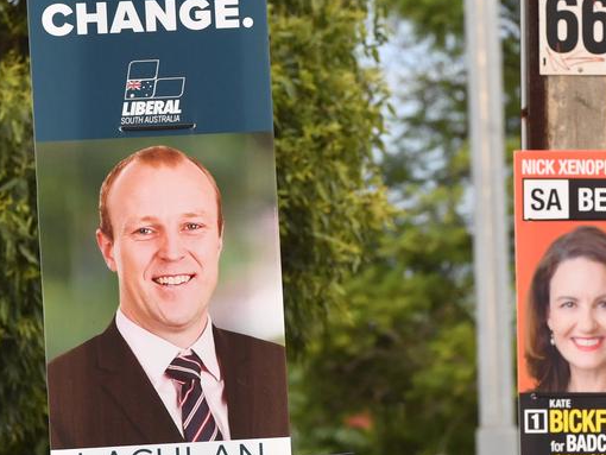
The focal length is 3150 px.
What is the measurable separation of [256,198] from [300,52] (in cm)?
1051

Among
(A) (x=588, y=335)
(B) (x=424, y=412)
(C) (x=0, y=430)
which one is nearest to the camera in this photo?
(A) (x=588, y=335)

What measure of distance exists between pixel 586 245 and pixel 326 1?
11.9m

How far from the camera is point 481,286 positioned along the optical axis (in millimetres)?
22540

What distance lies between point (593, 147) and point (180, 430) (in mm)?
1936

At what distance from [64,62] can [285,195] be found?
9694 mm

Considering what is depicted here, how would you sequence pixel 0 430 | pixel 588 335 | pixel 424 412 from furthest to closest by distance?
pixel 424 412 > pixel 0 430 > pixel 588 335

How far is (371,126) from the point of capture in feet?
78.2

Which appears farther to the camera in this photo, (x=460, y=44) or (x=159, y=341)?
(x=460, y=44)

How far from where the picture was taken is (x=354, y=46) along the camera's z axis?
24.0m

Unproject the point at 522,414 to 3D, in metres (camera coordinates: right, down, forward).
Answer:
(0.81, 0.69, 11.69)

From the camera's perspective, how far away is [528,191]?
1173 cm

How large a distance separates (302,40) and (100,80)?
34.4 feet

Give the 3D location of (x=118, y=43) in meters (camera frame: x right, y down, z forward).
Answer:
(-0.72, -0.72, 12.27)

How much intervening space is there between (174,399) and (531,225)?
1.60 meters

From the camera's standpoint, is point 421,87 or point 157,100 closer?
point 157,100

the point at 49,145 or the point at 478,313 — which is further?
the point at 478,313

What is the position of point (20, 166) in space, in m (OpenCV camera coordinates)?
(-1.83, -0.39, 20.45)

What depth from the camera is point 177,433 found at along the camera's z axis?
12.2m

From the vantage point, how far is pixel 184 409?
12.2 m

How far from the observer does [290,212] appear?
22173mm

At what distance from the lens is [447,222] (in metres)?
44.5

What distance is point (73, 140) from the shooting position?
1218 centimetres
